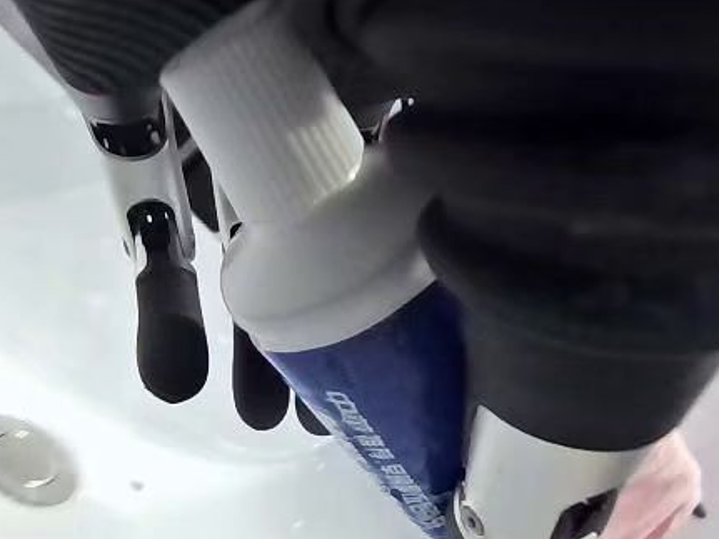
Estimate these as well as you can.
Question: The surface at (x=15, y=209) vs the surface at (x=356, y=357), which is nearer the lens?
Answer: The surface at (x=356, y=357)

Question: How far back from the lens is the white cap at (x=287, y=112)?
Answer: 6.4 cm

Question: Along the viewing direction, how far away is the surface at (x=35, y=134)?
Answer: 23.5 cm

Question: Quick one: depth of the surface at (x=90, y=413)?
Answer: 24.8 cm

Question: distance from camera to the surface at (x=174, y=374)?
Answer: 12.3 cm

